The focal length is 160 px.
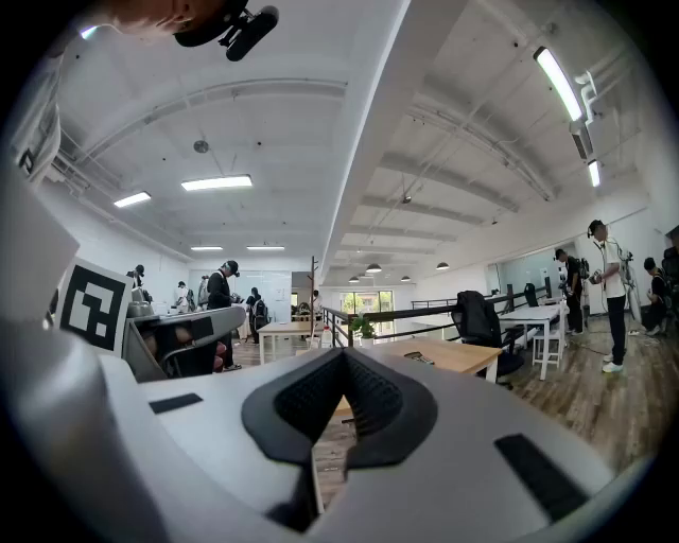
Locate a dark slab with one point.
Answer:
(419, 358)

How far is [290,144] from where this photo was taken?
2.30 metres

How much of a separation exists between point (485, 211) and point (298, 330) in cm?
638.2

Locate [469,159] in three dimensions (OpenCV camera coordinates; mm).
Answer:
(2513, -2187, 2329)

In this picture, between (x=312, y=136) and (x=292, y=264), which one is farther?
(x=292, y=264)

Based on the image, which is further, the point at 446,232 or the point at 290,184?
the point at 446,232

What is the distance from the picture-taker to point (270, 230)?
5.29 m

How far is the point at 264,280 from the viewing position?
566.4 cm

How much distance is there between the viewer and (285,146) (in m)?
2.33

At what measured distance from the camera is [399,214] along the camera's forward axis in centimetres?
471.0

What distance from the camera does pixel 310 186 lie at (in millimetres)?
3421

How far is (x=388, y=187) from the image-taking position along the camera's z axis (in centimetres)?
355.6

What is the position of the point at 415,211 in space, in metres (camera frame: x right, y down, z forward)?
(2.108, -1.688, 4.328)

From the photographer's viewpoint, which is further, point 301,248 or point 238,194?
point 301,248

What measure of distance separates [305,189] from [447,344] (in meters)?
3.89

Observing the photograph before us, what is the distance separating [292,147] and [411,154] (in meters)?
2.17

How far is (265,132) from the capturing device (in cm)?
196.8

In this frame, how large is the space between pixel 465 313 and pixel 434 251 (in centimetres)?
625.7
